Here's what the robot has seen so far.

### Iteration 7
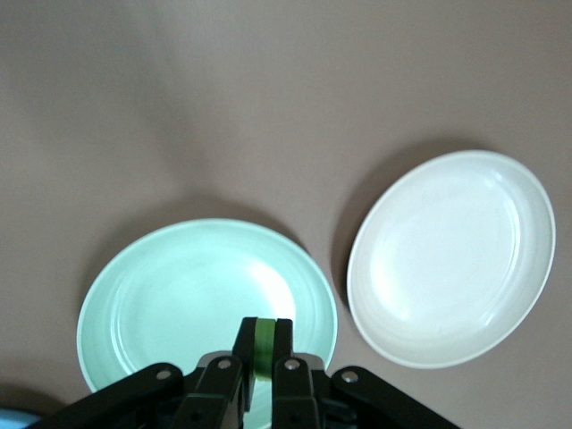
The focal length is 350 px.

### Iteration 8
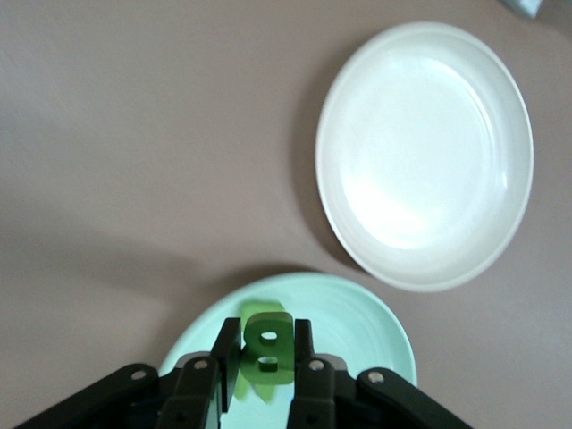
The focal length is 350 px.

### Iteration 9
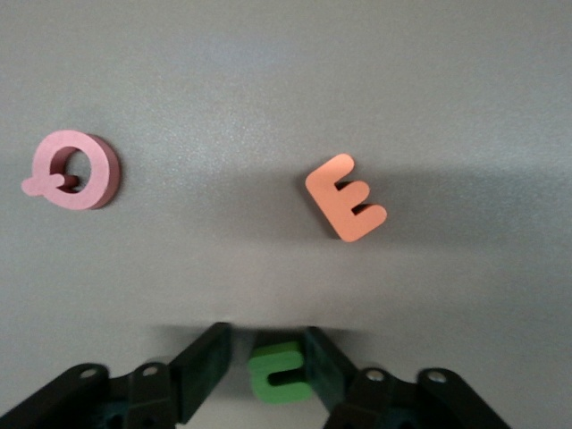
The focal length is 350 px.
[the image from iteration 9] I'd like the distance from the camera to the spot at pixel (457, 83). 13.3 centimeters
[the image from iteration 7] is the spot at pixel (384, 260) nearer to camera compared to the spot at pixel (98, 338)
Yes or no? no
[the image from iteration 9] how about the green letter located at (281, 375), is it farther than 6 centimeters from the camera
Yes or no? yes
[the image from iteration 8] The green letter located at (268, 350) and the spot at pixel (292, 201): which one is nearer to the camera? the green letter located at (268, 350)
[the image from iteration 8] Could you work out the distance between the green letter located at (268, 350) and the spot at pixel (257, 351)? 0.5 centimeters
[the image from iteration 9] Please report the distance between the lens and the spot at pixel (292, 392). 14.3 centimeters
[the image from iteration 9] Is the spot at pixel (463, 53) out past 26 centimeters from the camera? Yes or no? no
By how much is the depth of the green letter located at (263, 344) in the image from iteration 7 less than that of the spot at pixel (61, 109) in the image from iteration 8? 7.1 centimeters
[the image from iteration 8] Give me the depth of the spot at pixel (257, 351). 14.3 centimeters
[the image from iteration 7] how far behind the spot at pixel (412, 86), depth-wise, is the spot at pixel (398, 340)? 5.8 centimeters
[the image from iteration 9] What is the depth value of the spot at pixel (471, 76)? 13.2 centimeters
